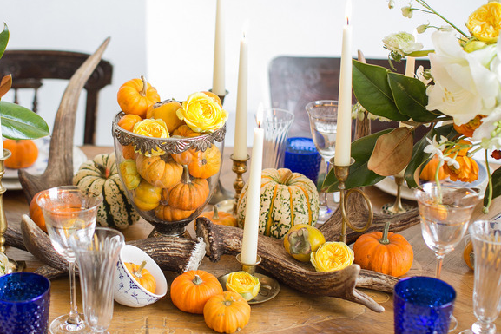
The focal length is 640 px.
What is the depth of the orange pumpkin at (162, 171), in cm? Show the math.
Edge pixels: (136, 167), (182, 173)
Real size ≈ 7.9 cm
Apparent size = √((182 − 136)² + (173 − 167)²) = 46 px
Depth = focal length × real size ÷ apparent size = 640 × 7.9 ÷ 46 = 109.9 cm
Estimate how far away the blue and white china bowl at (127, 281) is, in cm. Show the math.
Edge pixels: (132, 244), (132, 307)
Real size ≈ 9.6 cm
Apparent size = 307 − 244 = 63 px
Depth = focal length × real size ÷ apparent size = 640 × 9.6 ÷ 63 = 97.5 cm
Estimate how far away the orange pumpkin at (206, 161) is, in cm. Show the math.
Edge pixels: (207, 147), (207, 178)
Real size ≈ 5.4 cm
Apparent size = 178 − 147 = 31 px
Depth = focal length × real size ÷ apparent size = 640 × 5.4 ÷ 31 = 111.5 cm
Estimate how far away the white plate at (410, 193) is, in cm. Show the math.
Edge pixels: (375, 186), (485, 165)
Real size ≈ 25.6 cm
Apparent size = √((485 − 375)² + (186 − 165)²) = 112 px
Depth = focal length × real size ÷ apparent size = 640 × 25.6 ÷ 112 = 146.3 cm
